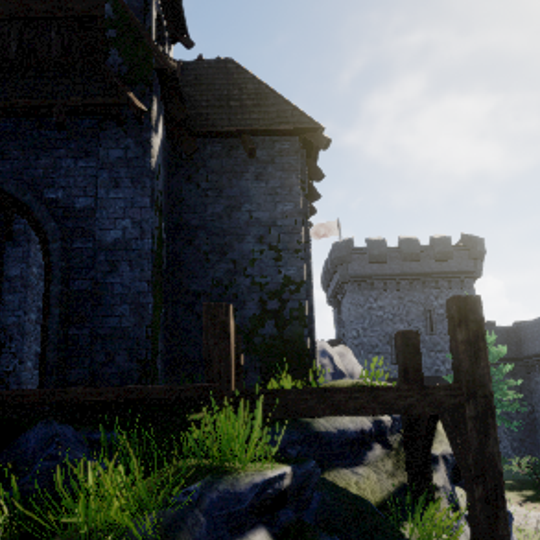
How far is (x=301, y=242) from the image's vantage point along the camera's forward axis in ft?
43.2

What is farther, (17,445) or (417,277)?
(417,277)

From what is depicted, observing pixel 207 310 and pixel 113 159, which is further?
pixel 113 159

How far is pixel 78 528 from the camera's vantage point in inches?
176

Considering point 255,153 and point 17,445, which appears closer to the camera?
point 17,445

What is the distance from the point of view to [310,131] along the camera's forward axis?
13241mm

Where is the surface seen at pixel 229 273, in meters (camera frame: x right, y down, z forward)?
(-0.91, 0.07, 12.97)

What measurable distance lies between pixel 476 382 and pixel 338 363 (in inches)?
551

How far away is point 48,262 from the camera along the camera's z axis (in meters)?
9.98

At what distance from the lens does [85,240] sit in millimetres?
10014

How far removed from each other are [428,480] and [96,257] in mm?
6529

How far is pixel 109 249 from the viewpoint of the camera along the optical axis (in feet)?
32.6

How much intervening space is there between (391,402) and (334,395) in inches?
26.0

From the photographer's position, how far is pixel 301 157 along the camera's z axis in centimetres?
1426

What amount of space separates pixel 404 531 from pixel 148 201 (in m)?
6.45

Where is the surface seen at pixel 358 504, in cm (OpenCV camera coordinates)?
(99, 264, 669)

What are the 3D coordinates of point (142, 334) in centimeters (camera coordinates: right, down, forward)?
(-209, 104, 960)

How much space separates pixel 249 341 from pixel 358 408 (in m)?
6.01

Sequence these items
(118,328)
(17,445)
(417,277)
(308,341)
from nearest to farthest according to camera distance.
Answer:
(17,445) < (118,328) < (308,341) < (417,277)

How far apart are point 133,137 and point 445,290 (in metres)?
39.1

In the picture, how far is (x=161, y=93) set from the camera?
11.4 metres

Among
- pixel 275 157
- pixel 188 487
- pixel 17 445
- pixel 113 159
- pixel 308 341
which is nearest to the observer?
pixel 188 487

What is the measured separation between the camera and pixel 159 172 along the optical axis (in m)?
11.0
